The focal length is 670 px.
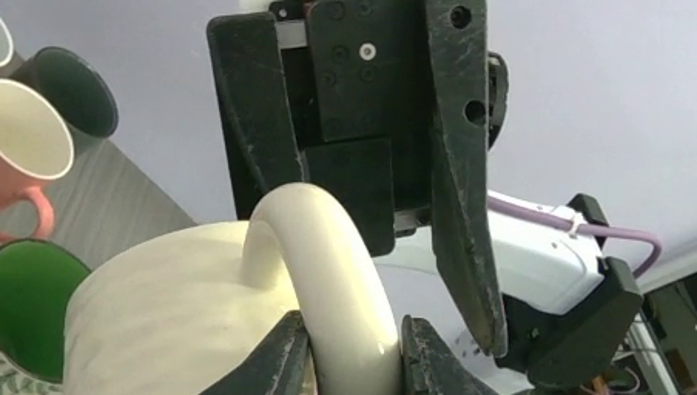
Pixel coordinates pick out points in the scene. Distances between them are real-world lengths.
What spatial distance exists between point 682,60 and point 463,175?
632 mm

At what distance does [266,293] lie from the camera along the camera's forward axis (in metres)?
0.163

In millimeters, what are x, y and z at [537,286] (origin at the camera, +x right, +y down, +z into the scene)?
(125, 59, 435)

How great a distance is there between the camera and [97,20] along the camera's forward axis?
70.2cm

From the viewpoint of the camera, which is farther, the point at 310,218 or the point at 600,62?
the point at 600,62

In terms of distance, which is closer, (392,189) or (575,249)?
(392,189)

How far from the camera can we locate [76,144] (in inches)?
22.98

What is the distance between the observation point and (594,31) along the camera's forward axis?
0.712m

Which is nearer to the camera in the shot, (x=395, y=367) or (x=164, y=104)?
(x=395, y=367)

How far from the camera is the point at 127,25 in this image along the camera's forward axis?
0.706 metres

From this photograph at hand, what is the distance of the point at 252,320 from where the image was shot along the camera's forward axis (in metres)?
0.158

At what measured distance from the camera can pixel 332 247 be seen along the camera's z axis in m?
0.131

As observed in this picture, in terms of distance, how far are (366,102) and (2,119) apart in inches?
14.80

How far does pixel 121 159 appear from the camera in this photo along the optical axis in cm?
75.1

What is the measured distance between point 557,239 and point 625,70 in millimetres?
393

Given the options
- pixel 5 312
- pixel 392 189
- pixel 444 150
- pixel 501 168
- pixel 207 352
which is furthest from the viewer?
pixel 501 168

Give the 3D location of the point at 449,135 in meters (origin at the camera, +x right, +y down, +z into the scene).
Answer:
(0.033, -0.020, 0.220)

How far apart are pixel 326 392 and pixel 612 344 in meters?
0.401

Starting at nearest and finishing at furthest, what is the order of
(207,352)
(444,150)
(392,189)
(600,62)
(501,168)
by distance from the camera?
1. (207,352)
2. (444,150)
3. (392,189)
4. (600,62)
5. (501,168)

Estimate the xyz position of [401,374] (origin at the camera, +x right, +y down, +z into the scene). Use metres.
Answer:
(0.009, 0.031, 0.116)

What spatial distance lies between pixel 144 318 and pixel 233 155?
8.2 centimetres

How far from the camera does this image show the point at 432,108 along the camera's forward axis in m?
0.227

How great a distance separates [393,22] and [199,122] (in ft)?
1.877
